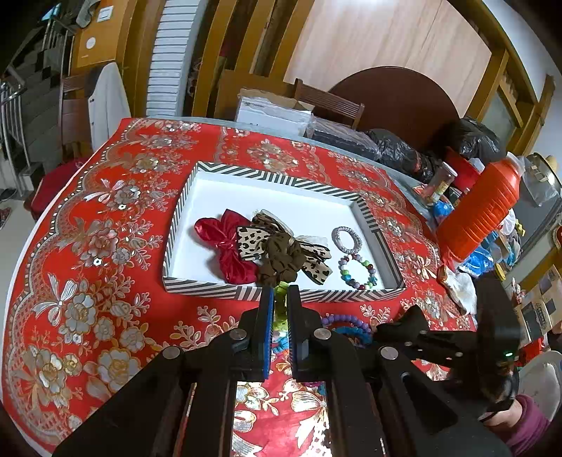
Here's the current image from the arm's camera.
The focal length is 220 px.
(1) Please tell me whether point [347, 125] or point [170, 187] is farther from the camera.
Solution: Point [347, 125] is the farther one.
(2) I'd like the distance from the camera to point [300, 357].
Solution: I'd say 2.8 inches.
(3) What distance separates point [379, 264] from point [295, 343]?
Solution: Just about 12.5 inches.
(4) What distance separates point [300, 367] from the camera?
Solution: Somewhere near 2.6 inches.
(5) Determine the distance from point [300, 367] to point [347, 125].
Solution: roughly 46.9 inches
